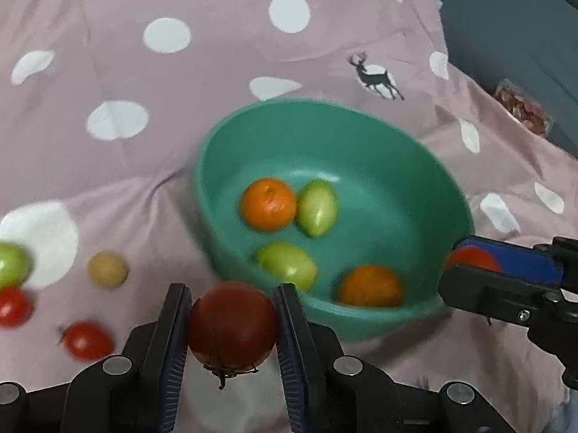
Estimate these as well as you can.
Input: I'd like to know the width of the dark red tomato @ (231, 329).
a: 1.3cm
b: 2.8cm
c: 5.7cm
Output: b
Input: which is deeper the dark red tomato @ (231, 329) or the green bowl
a: the dark red tomato
b: the green bowl
Output: b
